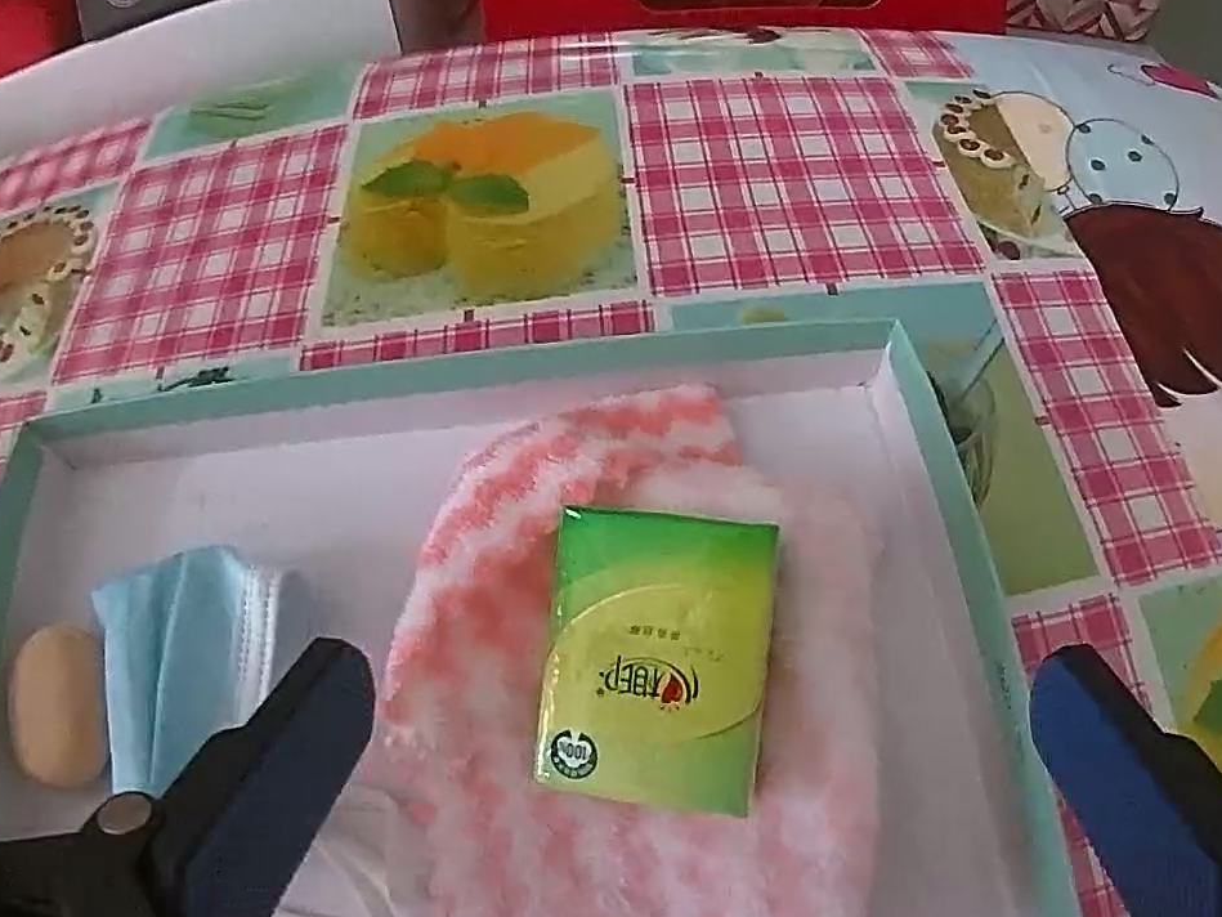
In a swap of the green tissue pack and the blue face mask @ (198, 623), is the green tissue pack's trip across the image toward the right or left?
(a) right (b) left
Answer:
(b)
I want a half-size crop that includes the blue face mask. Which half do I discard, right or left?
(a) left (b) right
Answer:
(b)
